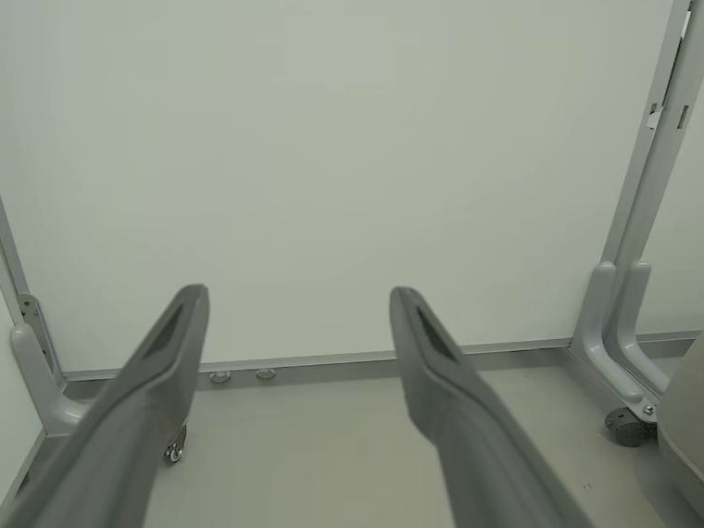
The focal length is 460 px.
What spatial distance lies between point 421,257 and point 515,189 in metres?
0.165

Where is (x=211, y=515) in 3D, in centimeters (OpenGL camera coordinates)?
(-18.2, -33.2, -56.9)

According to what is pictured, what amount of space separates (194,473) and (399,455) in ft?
0.994

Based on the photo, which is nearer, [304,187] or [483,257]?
[304,187]

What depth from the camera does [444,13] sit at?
0.582 meters

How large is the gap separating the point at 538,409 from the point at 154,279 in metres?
0.655

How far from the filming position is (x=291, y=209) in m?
0.647

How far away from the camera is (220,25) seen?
52.7 centimetres

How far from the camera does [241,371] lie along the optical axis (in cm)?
82.9

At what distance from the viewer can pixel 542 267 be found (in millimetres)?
783

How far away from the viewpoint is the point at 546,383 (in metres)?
0.854

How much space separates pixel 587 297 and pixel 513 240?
0.185m

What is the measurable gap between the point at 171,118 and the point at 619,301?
2.515 feet

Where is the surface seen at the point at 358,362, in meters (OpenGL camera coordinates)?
(0.012, -0.171, -0.796)

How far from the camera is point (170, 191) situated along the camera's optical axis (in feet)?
1.952

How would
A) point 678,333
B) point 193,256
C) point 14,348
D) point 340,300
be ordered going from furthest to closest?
point 678,333 → point 340,300 → point 193,256 → point 14,348

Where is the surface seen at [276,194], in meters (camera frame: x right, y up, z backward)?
(-0.105, 0.097, -0.632)

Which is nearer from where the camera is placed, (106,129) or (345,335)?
(106,129)

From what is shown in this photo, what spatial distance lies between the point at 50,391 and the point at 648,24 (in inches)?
36.70

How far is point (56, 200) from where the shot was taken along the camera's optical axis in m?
0.563

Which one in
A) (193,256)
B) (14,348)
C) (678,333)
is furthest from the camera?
(678,333)

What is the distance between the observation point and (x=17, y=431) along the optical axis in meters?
0.508

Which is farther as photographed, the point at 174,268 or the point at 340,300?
the point at 340,300
